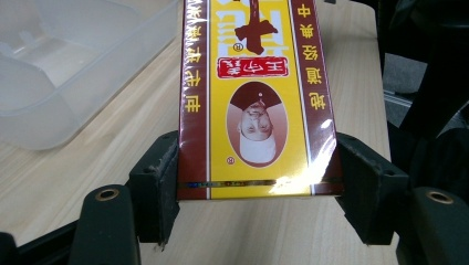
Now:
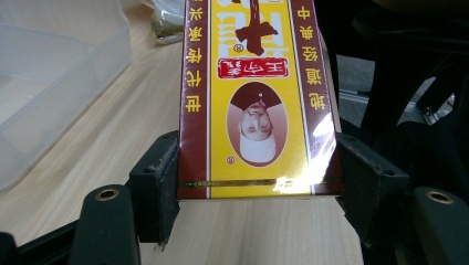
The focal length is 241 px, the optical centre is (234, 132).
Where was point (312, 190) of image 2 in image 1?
moved
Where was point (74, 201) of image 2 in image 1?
[118, 166]
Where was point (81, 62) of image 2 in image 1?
[132, 31]
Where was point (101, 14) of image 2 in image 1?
out of view
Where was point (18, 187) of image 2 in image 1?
[69, 146]
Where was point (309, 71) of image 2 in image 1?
moved
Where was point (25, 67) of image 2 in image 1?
[78, 34]
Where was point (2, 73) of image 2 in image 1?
[57, 38]
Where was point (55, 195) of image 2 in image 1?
[101, 159]
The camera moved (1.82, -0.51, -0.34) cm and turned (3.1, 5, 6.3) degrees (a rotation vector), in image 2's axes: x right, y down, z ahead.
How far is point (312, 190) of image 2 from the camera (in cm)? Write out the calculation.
Match in image 1: it moved, so can't triangulate
Estimated depth: about 8.4 cm
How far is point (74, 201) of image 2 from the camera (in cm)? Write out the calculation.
Match in image 1: (118, 166)
Lens distortion: small
With the camera's turn undone = (118, 166) rotated by (-3.1, -5, -6.3) degrees = (95, 196)
Disparity in x = 95 - 74 = 21 px
Pixels from centre = 95 - 234 = -139 px
Depth = (focal length * move right - pixels from centre * move ahead) / disparity = (241 * 1.82 - (-139) * (-0.34)) / 21 = (438.62 - 47.26) / 21 = 391.36 / 21 = 18.6 cm
